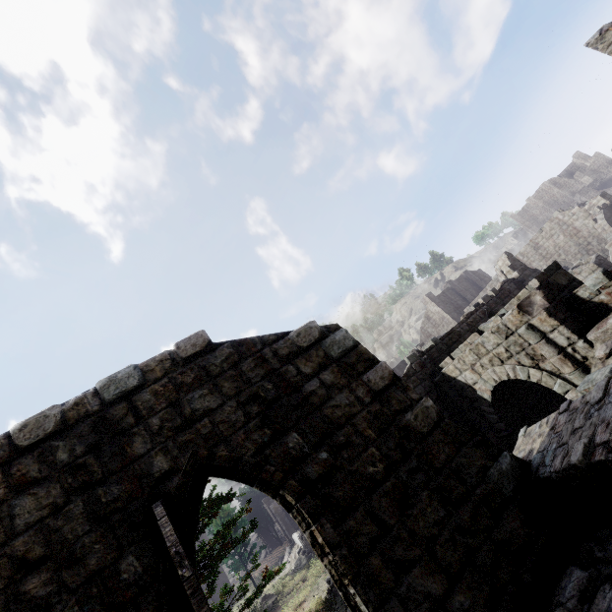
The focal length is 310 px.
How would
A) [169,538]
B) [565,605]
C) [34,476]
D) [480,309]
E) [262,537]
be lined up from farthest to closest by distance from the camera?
1. [262,537]
2. [480,309]
3. [34,476]
4. [565,605]
5. [169,538]

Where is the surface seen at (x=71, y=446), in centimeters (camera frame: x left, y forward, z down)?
(336, 455, 201)

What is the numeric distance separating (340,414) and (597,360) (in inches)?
245

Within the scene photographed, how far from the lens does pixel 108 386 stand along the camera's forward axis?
16.5 ft

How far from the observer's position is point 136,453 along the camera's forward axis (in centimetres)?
459

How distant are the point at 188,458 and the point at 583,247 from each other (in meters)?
34.8

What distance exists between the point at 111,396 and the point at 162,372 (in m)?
0.78

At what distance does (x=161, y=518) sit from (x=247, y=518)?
40387mm

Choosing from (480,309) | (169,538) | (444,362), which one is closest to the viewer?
(169,538)

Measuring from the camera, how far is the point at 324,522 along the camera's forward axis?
4342 mm

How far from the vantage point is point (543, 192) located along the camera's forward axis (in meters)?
78.1

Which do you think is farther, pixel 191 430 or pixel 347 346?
pixel 347 346

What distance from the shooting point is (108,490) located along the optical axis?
4.30 metres

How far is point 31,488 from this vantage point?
422cm

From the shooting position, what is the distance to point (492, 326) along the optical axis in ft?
31.3

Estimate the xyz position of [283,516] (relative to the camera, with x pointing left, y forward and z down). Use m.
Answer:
(2.30, 32.84, 21.78)

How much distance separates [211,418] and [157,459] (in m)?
0.88

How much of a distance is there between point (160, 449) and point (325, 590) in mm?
17309

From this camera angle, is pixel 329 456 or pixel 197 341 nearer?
pixel 329 456

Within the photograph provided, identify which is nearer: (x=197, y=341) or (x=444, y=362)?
(x=197, y=341)

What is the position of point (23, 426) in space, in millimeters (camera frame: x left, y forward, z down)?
(4071, 4572, 1736)

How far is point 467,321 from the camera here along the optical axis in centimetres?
1486

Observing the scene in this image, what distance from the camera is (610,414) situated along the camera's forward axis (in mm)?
3761
